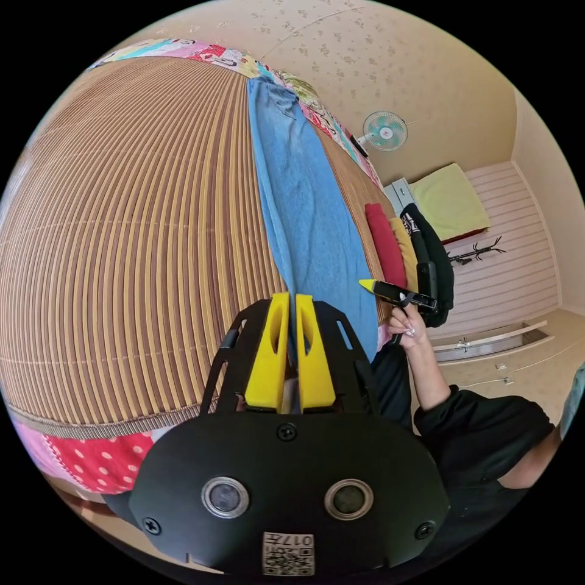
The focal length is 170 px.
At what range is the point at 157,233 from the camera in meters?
0.12

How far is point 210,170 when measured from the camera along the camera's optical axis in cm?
16.3

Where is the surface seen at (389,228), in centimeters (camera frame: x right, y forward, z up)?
(33.5, 53.7, 25.9)

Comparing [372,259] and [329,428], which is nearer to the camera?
[329,428]

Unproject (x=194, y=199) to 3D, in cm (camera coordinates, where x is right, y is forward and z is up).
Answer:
(-10.8, 14.7, 10.7)

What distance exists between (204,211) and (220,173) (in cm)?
7.0

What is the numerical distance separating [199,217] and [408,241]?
644mm

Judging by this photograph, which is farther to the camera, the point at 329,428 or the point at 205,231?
the point at 205,231

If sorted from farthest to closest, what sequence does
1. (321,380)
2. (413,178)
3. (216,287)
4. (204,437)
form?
(413,178) → (216,287) → (321,380) → (204,437)

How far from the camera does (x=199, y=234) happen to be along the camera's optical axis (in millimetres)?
148

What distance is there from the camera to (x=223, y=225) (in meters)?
0.17

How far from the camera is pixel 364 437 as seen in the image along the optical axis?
0.143 ft

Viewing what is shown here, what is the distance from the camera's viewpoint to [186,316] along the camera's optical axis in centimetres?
12.8

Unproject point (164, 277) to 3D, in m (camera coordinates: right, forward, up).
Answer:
(-0.112, 0.120, 0.019)

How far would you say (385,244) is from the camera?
0.54 meters

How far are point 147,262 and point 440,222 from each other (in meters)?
2.89

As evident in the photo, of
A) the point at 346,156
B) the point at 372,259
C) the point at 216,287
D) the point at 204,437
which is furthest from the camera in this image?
the point at 346,156

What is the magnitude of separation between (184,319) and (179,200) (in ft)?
0.40

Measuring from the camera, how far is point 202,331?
0.442ft

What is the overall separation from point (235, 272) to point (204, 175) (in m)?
0.13

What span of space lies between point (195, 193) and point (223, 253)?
0.258 ft

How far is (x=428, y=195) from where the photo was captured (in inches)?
70.00

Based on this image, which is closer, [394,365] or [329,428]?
[329,428]
